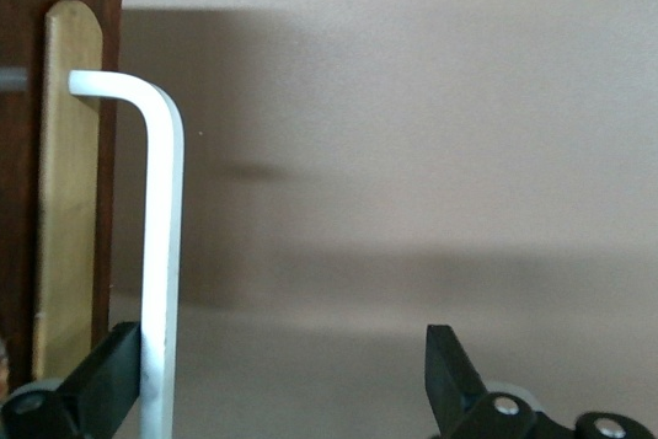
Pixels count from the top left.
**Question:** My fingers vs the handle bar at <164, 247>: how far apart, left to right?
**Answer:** 3.4 centimeters to the left

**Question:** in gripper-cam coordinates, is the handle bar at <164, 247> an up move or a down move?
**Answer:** Up

